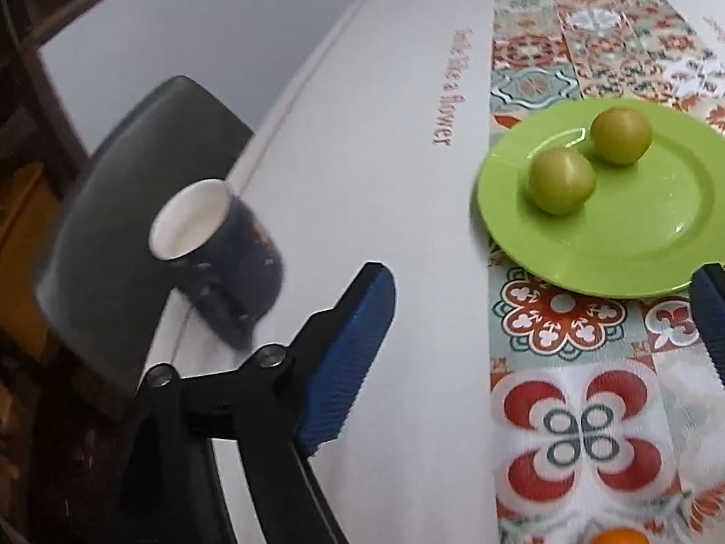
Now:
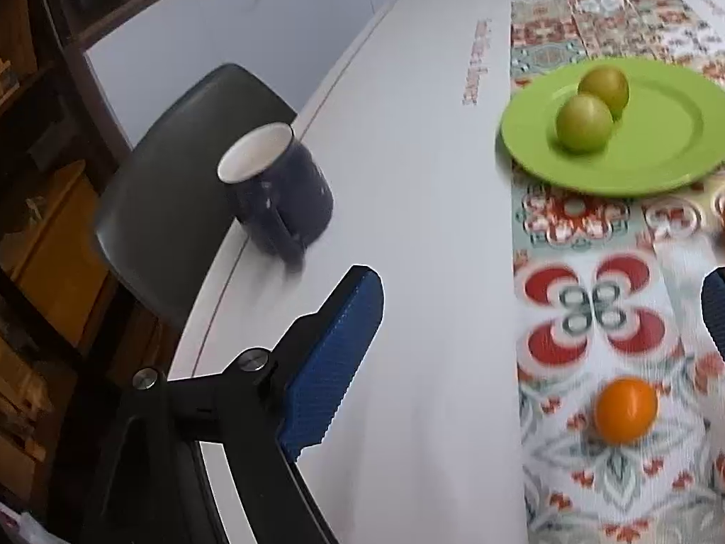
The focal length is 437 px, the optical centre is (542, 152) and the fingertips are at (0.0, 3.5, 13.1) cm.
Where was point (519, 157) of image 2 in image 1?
[499, 235]
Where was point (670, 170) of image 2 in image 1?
[676, 262]
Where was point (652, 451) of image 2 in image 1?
out of view
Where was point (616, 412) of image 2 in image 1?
out of view
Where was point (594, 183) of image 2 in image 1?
[586, 275]
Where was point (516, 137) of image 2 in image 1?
[496, 202]
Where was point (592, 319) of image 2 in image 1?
[580, 449]
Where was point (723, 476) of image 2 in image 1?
out of view
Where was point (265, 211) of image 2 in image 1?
[201, 297]
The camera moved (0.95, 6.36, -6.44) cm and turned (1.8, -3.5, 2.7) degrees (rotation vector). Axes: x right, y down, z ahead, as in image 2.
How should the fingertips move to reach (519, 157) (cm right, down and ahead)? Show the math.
In image 1: (499, 235)
Lens distortion: small
Corrected for the turn = (499, 235) rotated by (-1.8, 3.5, -2.7) degrees = (530, 250)
Shift in y = 250 − 157 = 93 px
Pixels from centre = 250 − 152 = 98 px
Depth = (focal length × move down − pixels from centre × move ahead) ÷ shift = (437 × 6.36 − 98 × (-6.44)) ÷ 93 = (2779.32 − (-631.12)) ÷ 93 = 3410.44 ÷ 93 = 36.7 cm
Right of the camera = (x − centre x) × depth ÷ focal length = (519 − 542) × 36.7 ÷ 437 = -1.9 cm
Down from the camera = (y − centre y) × depth ÷ focal length = (157 − 152) × 36.7 ÷ 437 = 0.4 cm
Offset = (right, down, depth) − fingertips = (-1.9, 0.4, 36.7) − (0.0, 3.5, 13.1) = (-1.9, -3.1, 23.6) cm
Between the fingers? no
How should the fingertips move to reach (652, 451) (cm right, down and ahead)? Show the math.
In image 1: out of view, so can't triangulate
Depth ≈ 18.3 cm
Right of the camera ≈ 5.7 cm
Down from the camera ≈ 15.5 cm
Offset = (right, down, depth) − fingertips = (5.7, 15.5, 18.3) − (0.0, 3.5, 13.1) = (5.7, 12.0, 5.2) cm
Between the fingers? no
